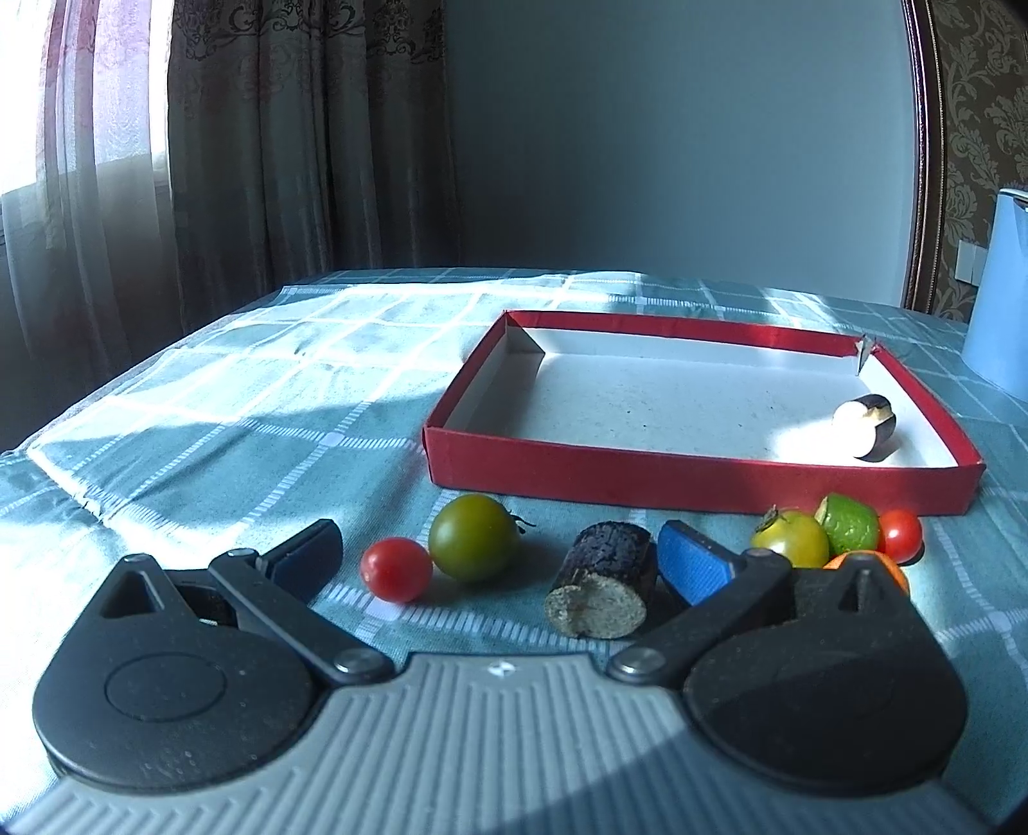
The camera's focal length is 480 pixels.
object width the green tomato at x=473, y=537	33 mm
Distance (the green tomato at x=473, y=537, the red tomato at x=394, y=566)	31 mm
